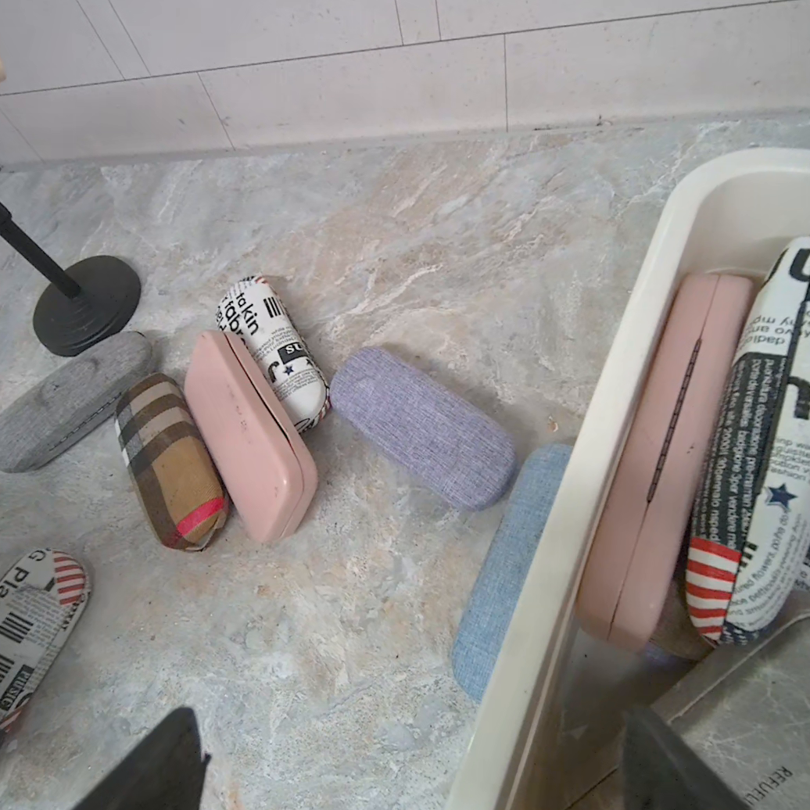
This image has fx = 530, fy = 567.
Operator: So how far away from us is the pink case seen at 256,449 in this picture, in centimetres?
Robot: 37 cm
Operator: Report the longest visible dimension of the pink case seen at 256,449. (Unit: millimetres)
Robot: 169 mm
